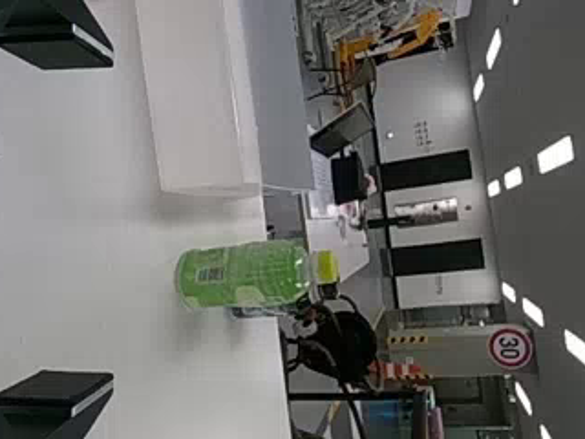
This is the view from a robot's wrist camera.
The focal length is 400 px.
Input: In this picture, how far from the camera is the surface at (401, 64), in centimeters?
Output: about 686.9 cm
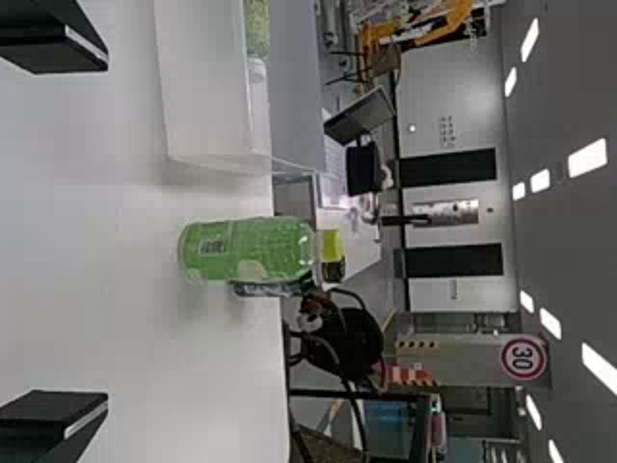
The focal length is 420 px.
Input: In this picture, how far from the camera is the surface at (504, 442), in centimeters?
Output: about 787.0 cm
